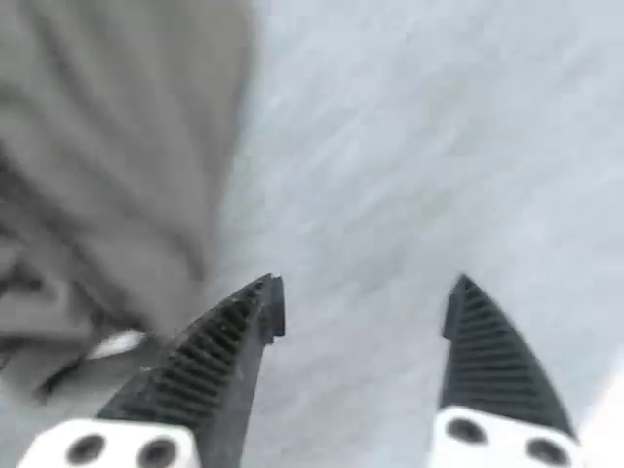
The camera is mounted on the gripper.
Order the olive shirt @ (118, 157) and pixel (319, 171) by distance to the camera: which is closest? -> the olive shirt @ (118, 157)
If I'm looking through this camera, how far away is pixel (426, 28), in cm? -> 22.9 centimetres
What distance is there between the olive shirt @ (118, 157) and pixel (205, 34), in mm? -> 64 millimetres
